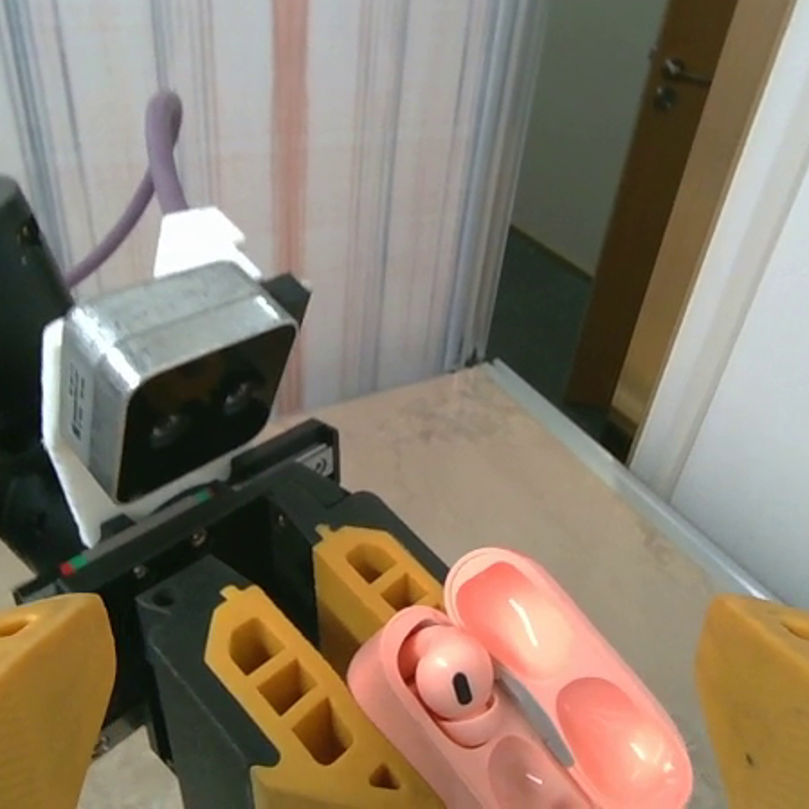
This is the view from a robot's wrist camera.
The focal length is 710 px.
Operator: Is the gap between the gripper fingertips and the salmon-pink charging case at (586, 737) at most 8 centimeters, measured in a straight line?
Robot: Yes.
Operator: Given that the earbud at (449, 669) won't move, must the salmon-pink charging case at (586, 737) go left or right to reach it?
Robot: Left.
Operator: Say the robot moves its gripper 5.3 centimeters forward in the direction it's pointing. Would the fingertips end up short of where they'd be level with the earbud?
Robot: No.
